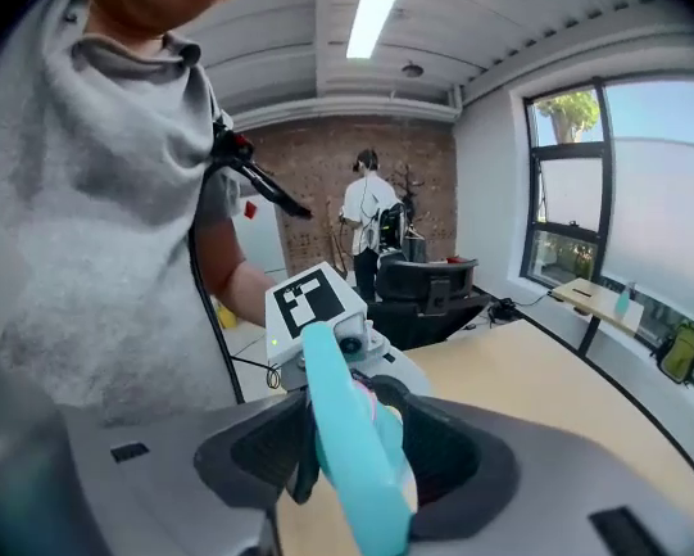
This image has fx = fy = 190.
The segment joining the surface at (445, 152) and the surface at (271, 262) has a length of two hundred eighty-six centimetres.
Ranking the surface at (518, 401) and the surface at (445, 152) by depth, the farther comes out as the surface at (445, 152).
Measured from the camera, the surface at (271, 262) is two hundred ten centimetres away.
The surface at (332, 251) and the surface at (518, 401) sit about two hundred fifty-eight centimetres from each other.
